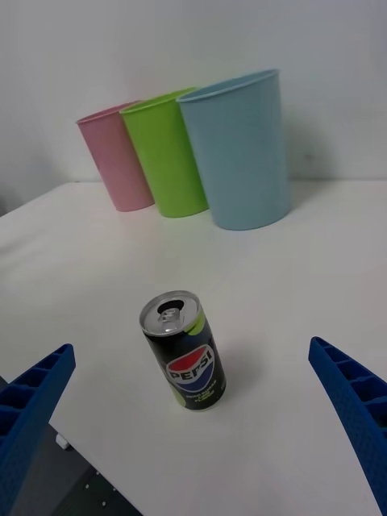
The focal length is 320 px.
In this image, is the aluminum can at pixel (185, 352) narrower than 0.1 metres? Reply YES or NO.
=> YES
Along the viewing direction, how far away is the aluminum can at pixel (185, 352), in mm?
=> Roughly 247 millimetres from the viewpoint.
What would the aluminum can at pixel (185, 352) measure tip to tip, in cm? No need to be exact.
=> Best guess, 11 centimetres.
